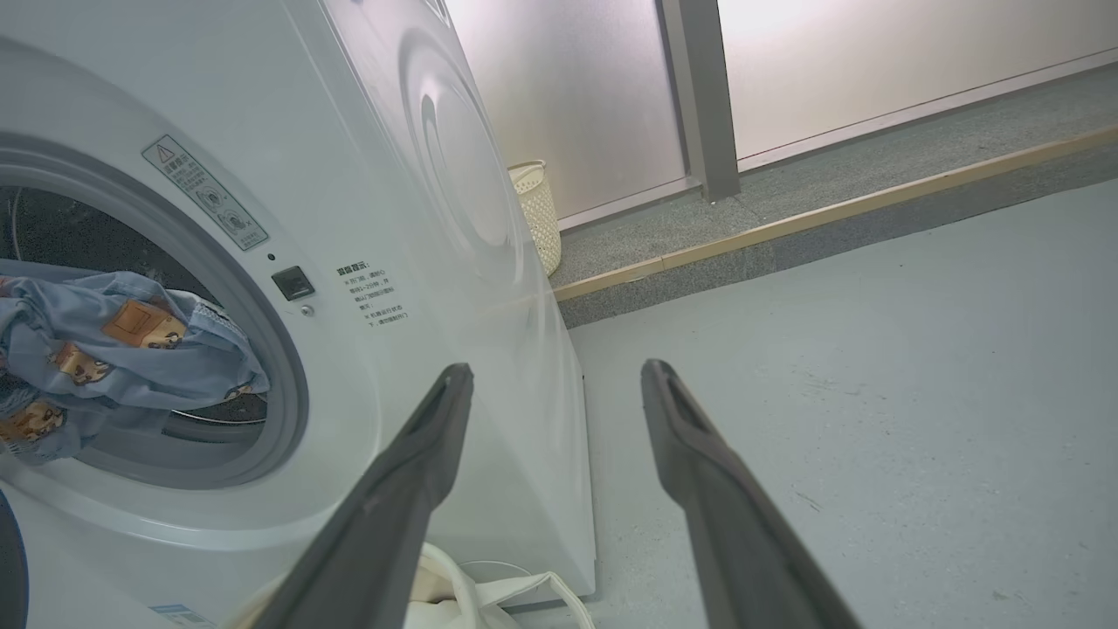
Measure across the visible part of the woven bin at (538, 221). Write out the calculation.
True span ≈ 26.5 cm
Edges: (525, 162), (551, 274)
Apparent span = √((551 - 525)² + (274 - 162)²) = 115 px
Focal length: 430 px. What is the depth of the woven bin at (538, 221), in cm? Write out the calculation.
Distance = focal length × true span / apparent span = 430 × 26.5 / 115 = 99.1 cm
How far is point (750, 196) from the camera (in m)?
1.05
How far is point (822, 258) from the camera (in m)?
0.95
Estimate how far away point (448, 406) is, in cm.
9.4
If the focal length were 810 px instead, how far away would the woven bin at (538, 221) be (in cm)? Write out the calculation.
Distance = focal length × true span / apparent span = 810 × 26.5 / 115 = 186.7 cm
